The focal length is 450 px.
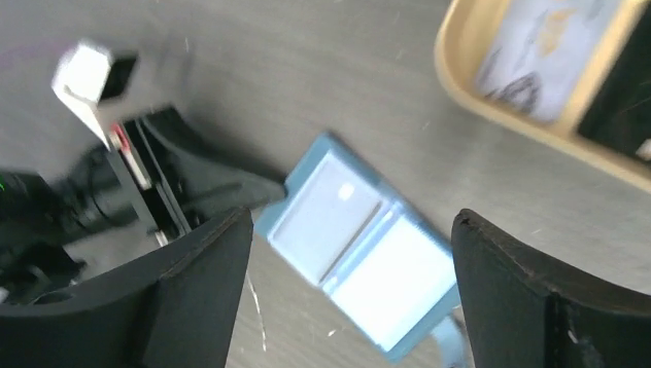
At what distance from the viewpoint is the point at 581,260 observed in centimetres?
27.7

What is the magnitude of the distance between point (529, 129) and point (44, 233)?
0.350 meters

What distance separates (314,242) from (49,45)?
0.357m

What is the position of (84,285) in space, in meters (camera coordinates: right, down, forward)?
(-0.045, 0.019, 0.088)

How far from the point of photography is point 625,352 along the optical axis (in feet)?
0.173

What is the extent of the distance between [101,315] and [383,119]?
275 millimetres

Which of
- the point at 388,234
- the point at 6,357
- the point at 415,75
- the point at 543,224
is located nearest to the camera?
the point at 6,357

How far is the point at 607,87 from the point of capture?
0.809ft

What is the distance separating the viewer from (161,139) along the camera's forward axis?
337 mm

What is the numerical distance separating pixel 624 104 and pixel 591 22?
5.2cm

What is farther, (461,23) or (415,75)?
(415,75)

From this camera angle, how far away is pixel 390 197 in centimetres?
32.7

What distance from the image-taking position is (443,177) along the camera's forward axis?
1.014 ft

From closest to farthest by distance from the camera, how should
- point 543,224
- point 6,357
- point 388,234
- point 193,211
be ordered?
point 6,357, point 543,224, point 388,234, point 193,211

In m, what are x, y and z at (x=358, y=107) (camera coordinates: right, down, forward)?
(0.026, -0.057, 0.330)

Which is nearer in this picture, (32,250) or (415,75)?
(415,75)

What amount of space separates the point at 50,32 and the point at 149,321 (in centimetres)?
50.0

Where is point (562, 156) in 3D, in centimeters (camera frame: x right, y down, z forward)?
(15.1, -1.7, 27.2)

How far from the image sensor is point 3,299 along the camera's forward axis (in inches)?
13.69

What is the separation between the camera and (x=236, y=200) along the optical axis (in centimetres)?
35.4

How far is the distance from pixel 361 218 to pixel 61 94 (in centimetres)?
23.7

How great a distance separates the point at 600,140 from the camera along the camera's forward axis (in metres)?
0.252

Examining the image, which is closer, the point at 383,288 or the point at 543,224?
the point at 543,224
